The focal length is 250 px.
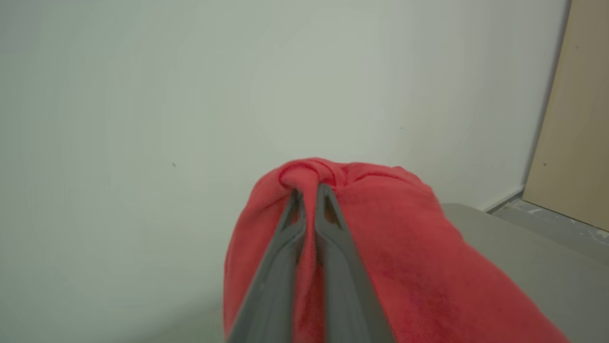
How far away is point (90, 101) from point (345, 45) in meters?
0.510

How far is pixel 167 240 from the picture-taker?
1.685 ft

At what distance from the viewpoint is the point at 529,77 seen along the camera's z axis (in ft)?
3.159

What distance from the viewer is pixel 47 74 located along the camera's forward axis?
37.6 centimetres

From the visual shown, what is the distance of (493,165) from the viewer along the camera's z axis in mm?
999

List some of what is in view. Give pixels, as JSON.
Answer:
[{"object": "beige panel", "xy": [592, 117]}, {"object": "red cloth", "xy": [389, 268]}]

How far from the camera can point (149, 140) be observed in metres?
0.460

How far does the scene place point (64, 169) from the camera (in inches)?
16.16

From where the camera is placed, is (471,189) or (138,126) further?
(471,189)

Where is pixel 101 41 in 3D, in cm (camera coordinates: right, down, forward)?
(-32.1, -20.7, 39.8)

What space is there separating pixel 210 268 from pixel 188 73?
41.5 cm

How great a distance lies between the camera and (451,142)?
0.844m

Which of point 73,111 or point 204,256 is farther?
point 204,256

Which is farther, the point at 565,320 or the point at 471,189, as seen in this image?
the point at 471,189

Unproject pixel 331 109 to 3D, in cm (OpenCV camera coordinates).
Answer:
(6.8, -15.1, 62.0)

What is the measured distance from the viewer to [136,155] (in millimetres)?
457

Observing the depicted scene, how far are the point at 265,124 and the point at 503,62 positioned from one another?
34.47 inches

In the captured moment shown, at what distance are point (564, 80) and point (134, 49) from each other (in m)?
1.485
